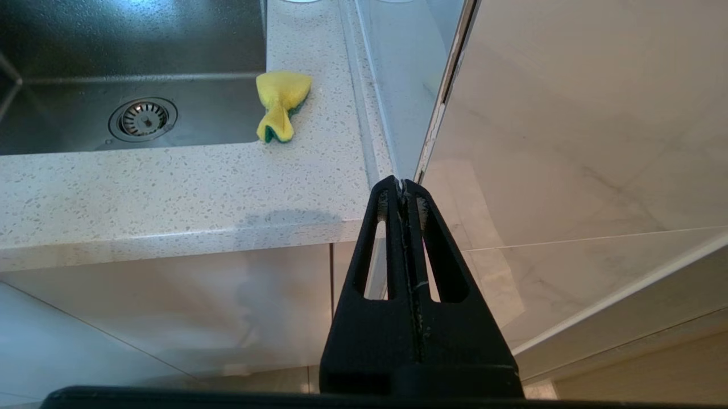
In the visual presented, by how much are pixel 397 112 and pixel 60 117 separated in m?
0.670

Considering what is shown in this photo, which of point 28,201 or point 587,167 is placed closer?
point 587,167

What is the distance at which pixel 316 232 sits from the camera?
1.023 feet

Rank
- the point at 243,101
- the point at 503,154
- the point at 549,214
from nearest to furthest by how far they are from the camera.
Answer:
the point at 503,154, the point at 549,214, the point at 243,101

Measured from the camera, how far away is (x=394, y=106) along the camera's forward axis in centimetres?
27.1

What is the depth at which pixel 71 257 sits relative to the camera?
0.960ft

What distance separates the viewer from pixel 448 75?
0.159 meters

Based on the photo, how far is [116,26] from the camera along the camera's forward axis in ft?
2.010

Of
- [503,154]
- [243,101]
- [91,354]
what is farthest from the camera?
[243,101]

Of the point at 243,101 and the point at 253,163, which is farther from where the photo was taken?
the point at 243,101

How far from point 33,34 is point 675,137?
86.5 cm

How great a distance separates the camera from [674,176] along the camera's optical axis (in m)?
0.235

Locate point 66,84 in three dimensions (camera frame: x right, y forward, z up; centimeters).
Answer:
(-55.5, 67.1, 22.5)

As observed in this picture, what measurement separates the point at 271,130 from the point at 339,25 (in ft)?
0.709

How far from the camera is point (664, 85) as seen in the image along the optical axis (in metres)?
0.170

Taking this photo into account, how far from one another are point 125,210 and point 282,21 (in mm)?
308

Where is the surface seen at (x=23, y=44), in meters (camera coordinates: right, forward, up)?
(-0.578, 0.612, 0.273)

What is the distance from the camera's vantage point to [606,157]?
0.704 feet

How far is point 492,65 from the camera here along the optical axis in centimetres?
15.6

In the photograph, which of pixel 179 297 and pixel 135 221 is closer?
pixel 135 221

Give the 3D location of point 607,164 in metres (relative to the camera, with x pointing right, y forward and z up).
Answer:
(0.146, 0.220, 0.025)

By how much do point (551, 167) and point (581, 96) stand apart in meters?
0.056

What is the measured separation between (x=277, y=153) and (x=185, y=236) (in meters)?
0.108
